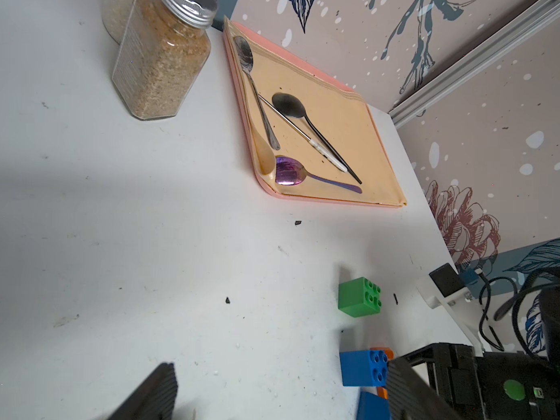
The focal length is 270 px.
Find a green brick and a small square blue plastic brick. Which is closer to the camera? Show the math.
Green brick: pixel (359, 302), depth ~ 31.8 cm
Small square blue plastic brick: pixel (365, 365), depth ~ 28.7 cm
Depths: 28.7 < 31.8
Closer: small square blue plastic brick
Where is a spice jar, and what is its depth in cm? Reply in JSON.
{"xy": [165, 43], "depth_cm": 20.0}
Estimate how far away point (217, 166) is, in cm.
29.9
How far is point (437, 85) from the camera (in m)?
0.729
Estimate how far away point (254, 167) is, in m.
0.318
